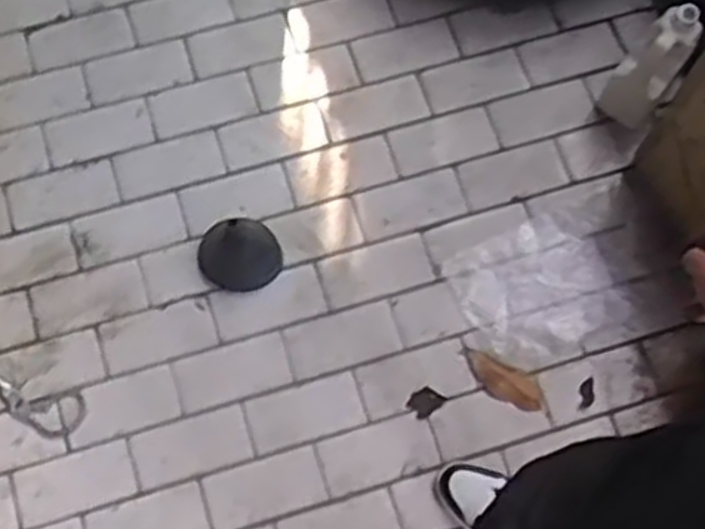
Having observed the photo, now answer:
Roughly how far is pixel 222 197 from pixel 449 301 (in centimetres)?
46.2

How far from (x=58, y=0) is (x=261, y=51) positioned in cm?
41.9

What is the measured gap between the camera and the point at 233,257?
166.8cm

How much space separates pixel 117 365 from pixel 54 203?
0.349 m

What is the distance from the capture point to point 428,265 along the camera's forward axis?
1776 mm

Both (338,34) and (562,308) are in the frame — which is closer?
(562,308)

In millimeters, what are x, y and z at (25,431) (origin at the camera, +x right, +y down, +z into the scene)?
(-572, 293, 1657)

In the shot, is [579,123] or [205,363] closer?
[205,363]

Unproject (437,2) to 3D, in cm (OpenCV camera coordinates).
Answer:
(18.2, -56.2, 204.8)

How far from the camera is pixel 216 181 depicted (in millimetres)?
1777

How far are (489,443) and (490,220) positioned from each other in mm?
427

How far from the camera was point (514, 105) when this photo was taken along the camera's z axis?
1885mm

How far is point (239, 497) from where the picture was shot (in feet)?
5.291

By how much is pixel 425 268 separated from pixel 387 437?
1.068 feet

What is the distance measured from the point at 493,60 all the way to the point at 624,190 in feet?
1.256

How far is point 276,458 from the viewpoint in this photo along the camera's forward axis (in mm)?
1636

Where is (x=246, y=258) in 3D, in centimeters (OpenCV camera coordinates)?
(-18.7, -1.0, 167.7)

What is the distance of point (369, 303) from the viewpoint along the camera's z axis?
1747 mm

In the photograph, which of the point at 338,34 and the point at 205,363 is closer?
the point at 205,363

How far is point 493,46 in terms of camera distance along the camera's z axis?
1974mm

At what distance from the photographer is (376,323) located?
1716 millimetres
